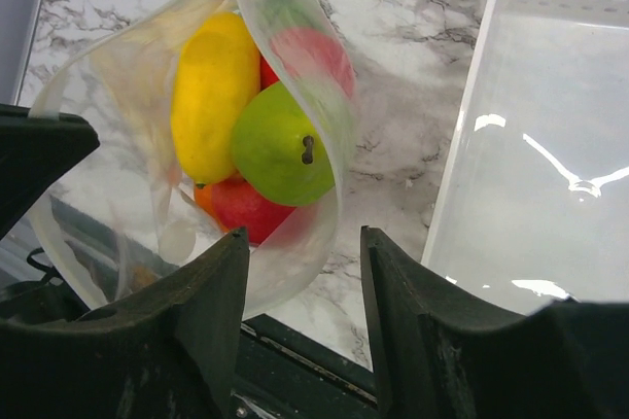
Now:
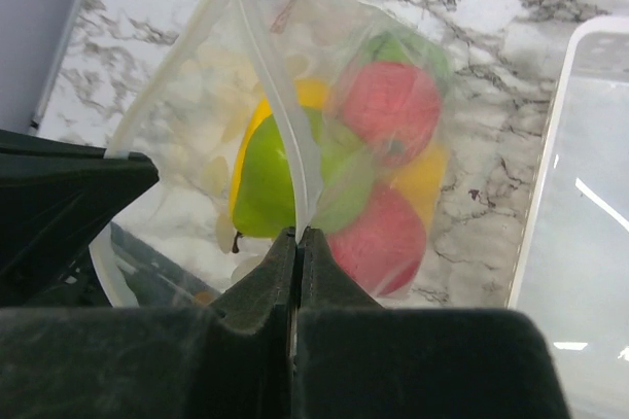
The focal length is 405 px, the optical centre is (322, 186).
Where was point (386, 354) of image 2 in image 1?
on the gripper
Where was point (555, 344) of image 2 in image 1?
hidden
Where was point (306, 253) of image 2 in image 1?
on the gripper
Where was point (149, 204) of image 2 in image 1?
[130, 198]
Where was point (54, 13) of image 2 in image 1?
[16, 9]
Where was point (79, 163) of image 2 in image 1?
moved
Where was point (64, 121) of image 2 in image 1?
hidden
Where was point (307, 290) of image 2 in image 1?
on the gripper
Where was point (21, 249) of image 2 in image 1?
moved
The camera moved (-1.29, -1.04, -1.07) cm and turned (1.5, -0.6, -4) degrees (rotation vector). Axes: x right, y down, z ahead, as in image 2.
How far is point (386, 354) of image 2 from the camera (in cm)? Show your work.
In image 1: it moves with the camera, so can't triangulate
Depth by eye ~ 3.1 cm
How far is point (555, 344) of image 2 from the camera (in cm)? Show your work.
In image 1: hidden, so can't triangulate
Depth by eye ~ 32.9 cm
